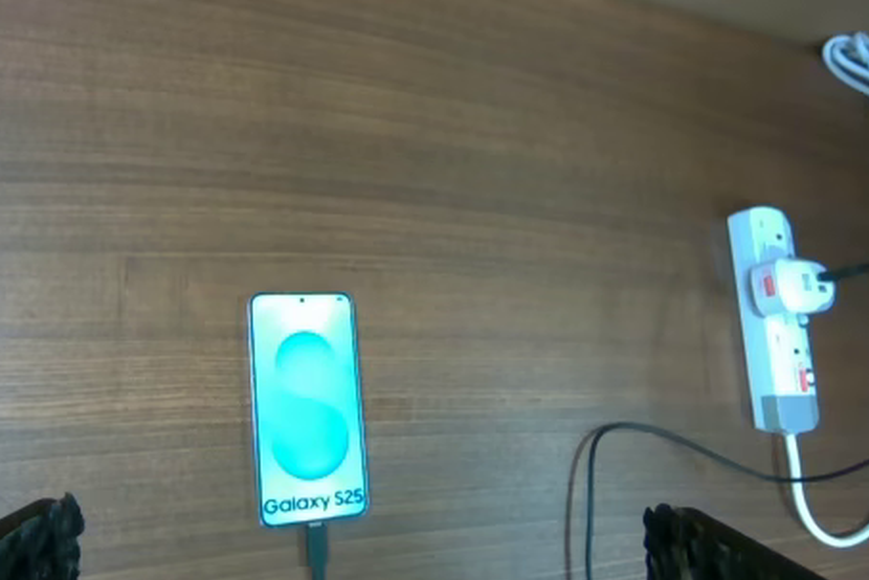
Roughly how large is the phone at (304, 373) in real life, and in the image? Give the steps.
Physical span: about 14.4 cm
Opposite edges: (299, 293), (314, 520)
Apparent span = sqrt((314 - 299)^2 + (520 - 293)^2) = 227 px
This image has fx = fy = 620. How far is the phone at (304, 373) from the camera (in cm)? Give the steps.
Depth = focal length * physical span / apparent span = 620 * 14.4 / 227 = 39.3 cm
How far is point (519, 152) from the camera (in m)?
0.508
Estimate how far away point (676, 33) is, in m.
0.610
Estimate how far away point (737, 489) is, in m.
0.527
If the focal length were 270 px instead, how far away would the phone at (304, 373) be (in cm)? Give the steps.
Depth = focal length * physical span / apparent span = 270 * 14.4 / 227 = 17.1 cm
